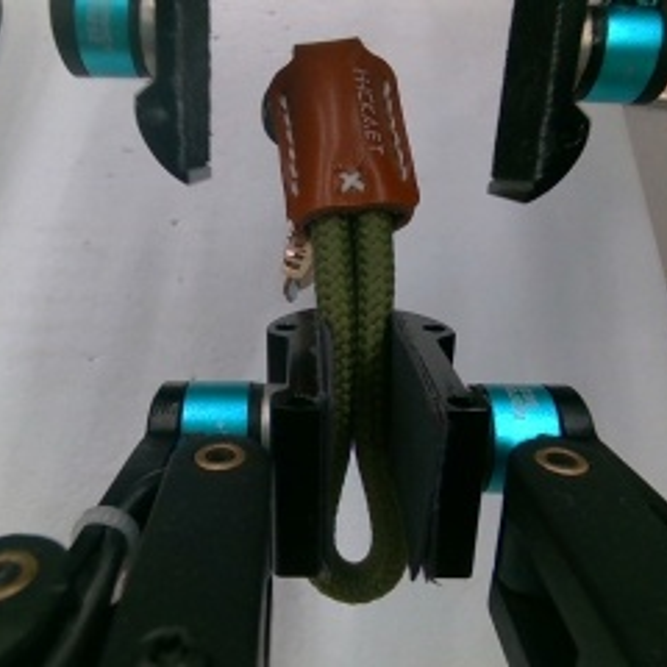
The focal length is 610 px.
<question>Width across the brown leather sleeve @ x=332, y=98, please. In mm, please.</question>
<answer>19</answer>
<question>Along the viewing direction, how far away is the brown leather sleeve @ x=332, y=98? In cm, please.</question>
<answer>9.1</answer>
